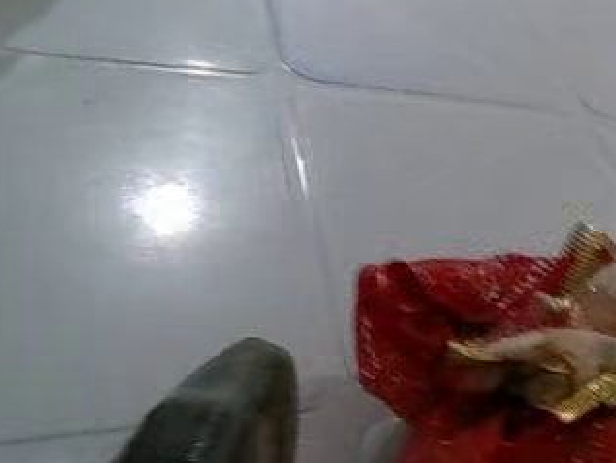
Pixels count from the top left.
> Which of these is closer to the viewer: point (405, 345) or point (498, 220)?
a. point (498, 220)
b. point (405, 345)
b.
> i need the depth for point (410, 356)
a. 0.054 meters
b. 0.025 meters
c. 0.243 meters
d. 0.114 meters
d.
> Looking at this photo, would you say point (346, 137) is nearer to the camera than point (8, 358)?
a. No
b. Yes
a.
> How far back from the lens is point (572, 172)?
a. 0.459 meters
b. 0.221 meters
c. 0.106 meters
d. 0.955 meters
b.
